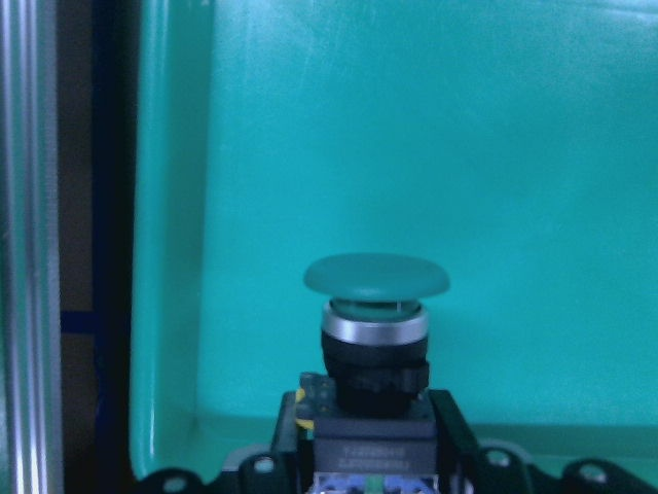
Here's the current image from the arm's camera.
Prompt: Estimate how far the green button @ [348, 277] sits to the left or right of the gripper tips. Use centimeters.
Response: 0.7 to the left

Prompt: How far vertically does the green button @ [348, 277] sit from the gripper's forward line, in the gripper's own frame (centimeters)?
Response: 5.1 up

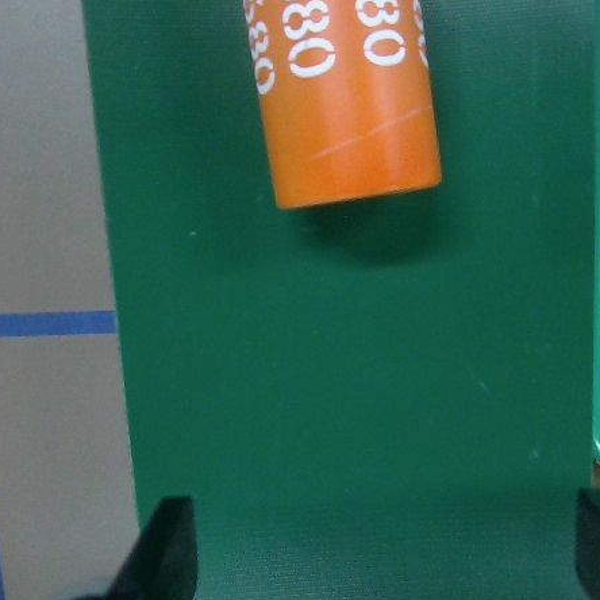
Prompt: Estimate how far the orange cylinder @ [337, 37] sits to the left or right of the gripper tips. Use centimeters.
Response: 1.1 to the left

Prompt: How far vertically does the orange cylinder @ [337, 37] sit from the gripper's forward line, in the gripper's own frame (centimeters)?
Response: 11.7 up

